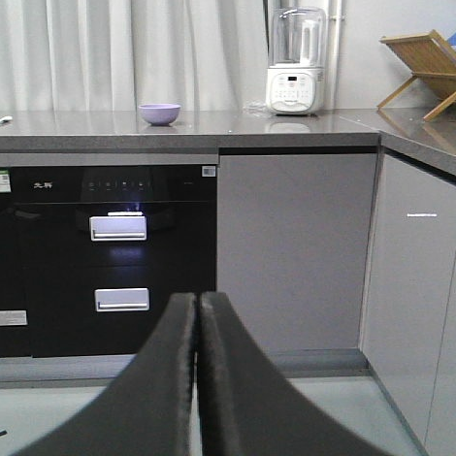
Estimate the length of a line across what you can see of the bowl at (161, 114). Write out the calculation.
True size ≈ 11.6 cm
Endpoints: (140, 114), (178, 114)
Size in pixels = 178 - 140 = 38 px
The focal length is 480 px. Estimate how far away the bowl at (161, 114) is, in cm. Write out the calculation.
Distance = focal length · true size / size in pixels = 480 · 11.6 / 38 = 146.5 cm
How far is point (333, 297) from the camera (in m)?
1.54
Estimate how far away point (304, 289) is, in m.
1.52
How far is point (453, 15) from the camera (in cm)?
188.2
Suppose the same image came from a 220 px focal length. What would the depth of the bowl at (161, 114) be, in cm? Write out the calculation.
Distance = focal length · true size / size in pixels = 220 · 11.6 / 38 = 67.2 cm
